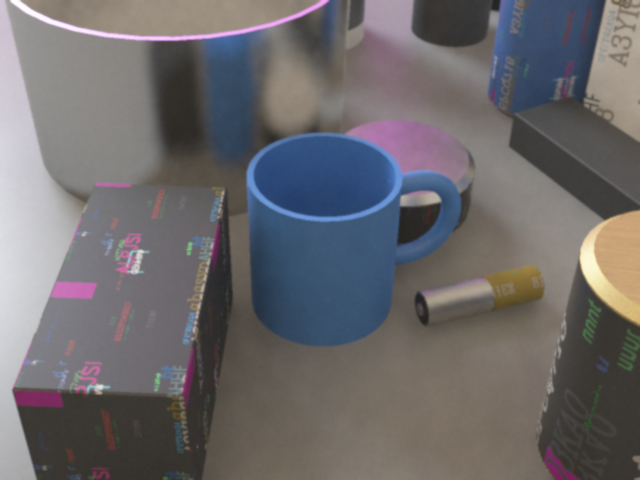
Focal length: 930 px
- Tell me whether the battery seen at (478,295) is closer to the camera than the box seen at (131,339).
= no
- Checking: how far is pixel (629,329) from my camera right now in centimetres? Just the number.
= 32.5
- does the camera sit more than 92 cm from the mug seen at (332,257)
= no
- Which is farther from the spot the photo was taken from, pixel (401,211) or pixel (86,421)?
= pixel (401,211)
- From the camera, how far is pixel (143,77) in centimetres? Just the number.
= 47.5
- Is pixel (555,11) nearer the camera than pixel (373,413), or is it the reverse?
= pixel (373,413)
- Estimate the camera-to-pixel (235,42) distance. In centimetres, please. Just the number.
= 47.1
